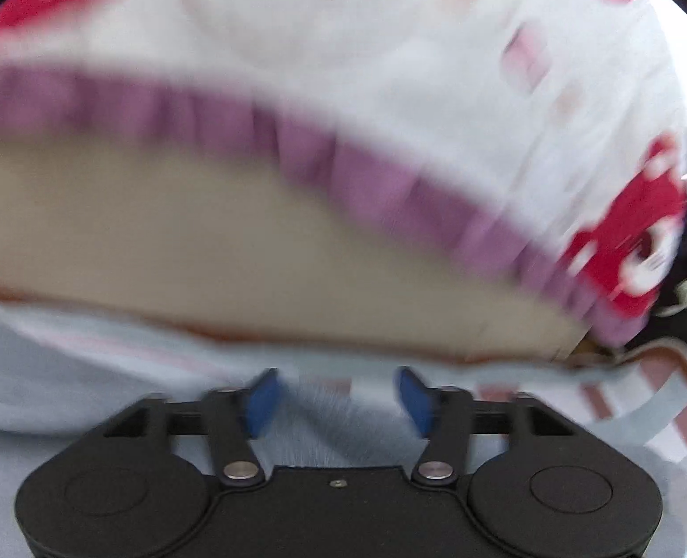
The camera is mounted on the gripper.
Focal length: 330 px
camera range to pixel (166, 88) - 0.160 m
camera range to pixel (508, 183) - 0.232 m
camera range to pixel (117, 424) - 0.065 m
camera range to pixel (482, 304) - 0.351 m
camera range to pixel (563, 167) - 0.242 m
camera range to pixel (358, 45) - 0.172 m
